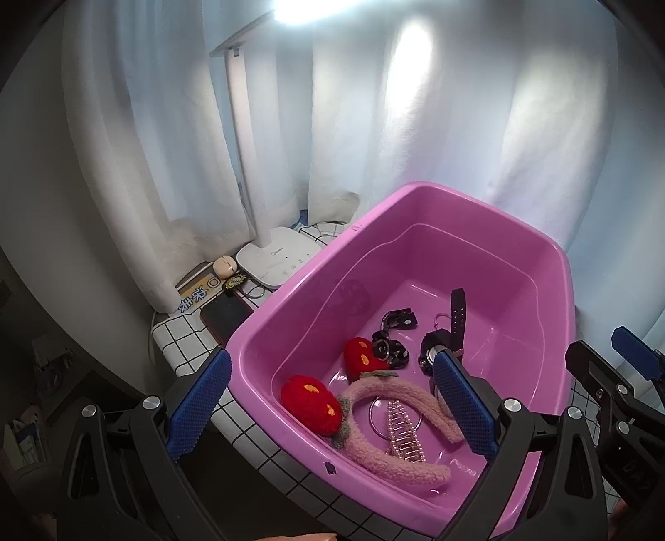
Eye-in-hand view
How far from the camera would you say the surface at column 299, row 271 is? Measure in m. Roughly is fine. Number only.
0.21

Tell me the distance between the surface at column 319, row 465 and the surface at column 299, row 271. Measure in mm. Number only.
150

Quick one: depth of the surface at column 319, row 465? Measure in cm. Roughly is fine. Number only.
11

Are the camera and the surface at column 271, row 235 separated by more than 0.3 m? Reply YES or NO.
YES

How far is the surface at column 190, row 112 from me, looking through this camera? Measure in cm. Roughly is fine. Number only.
27

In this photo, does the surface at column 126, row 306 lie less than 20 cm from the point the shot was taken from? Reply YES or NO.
NO

